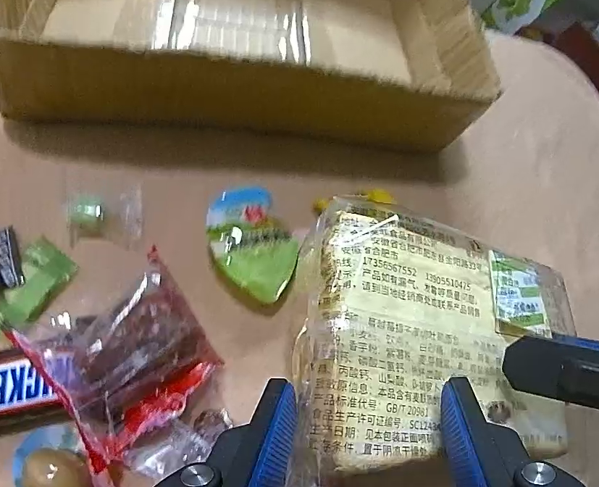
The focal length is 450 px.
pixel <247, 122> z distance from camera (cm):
21
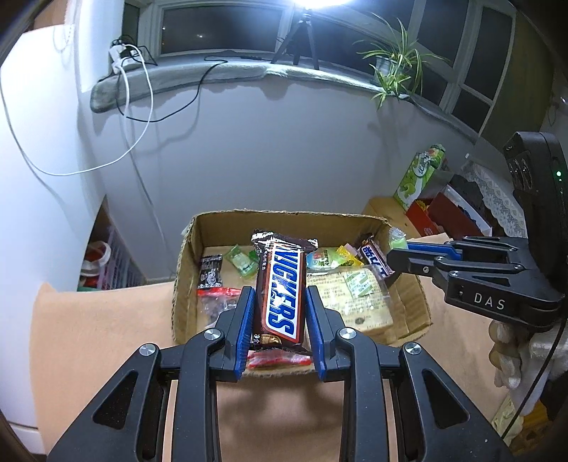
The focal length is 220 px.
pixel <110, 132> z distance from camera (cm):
37
